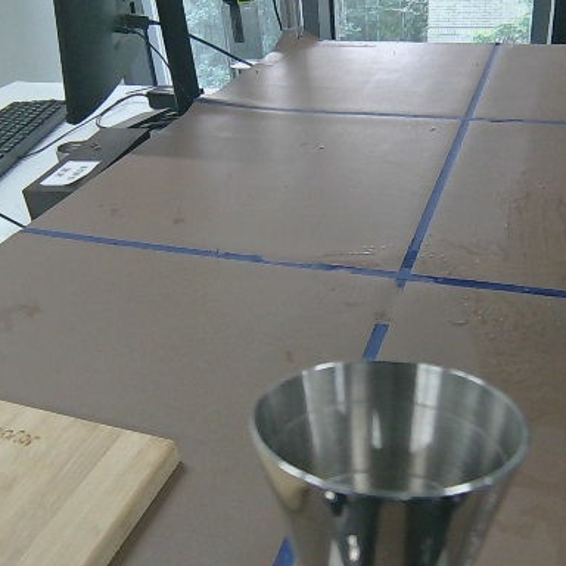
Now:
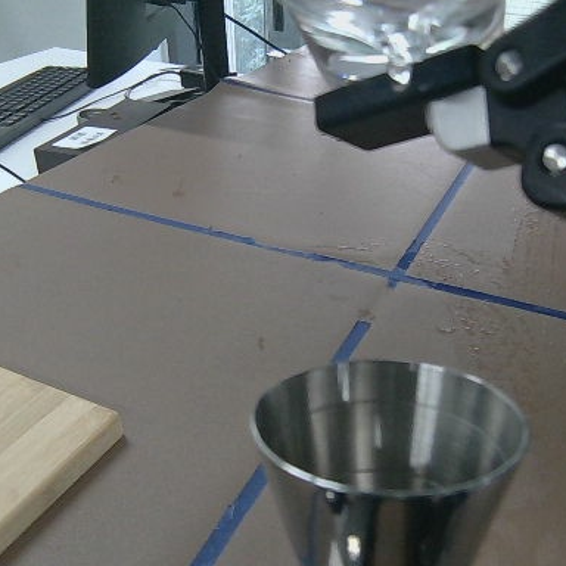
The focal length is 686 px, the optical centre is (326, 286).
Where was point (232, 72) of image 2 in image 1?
[201, 90]
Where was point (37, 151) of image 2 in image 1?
[26, 191]
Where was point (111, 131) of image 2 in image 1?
[95, 164]
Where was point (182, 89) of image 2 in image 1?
[152, 110]
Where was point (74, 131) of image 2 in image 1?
[58, 168]
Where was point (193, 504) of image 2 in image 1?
[260, 517]
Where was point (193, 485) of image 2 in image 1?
[256, 499]
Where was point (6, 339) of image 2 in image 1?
[46, 384]
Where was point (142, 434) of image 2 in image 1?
[198, 457]
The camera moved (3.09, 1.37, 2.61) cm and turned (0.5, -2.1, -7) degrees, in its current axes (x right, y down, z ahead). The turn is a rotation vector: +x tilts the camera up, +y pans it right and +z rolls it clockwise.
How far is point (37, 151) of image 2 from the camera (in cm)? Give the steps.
Match in image 1: (26, 191)
Lens distortion: small
With the camera's turn undone = (26, 191) rotated by (-0.5, 2.1, 7) degrees = (69, 165)
Shift in x = 69 - 37 = 32 px
Pixels from centre = 69 - 326 = -257 px
Depth = (focal length * move right - pixels from centre * move ahead) / shift = (686 * 3.09 - (-257) * 2.61) / 32 = (2119.74 - (-670.77)) / 32 = 2790.51 / 32 = 87.2 cm
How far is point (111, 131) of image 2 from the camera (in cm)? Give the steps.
Match in image 1: (95, 164)
Lens distortion: small
With the camera's turn undone = (95, 164) rotated by (-0.5, 2.1, 7) degrees = (139, 146)
Shift in x = 139 - 111 = 28 px
Pixels from centre = 139 - 326 = -187 px
Depth = (focal length * move right - pixels from centre * move ahead) / shift = (686 * 3.09 - (-187) * 2.61) / 28 = (2119.74 - (-488.07)) / 28 = 2607.81 / 28 = 93.1 cm
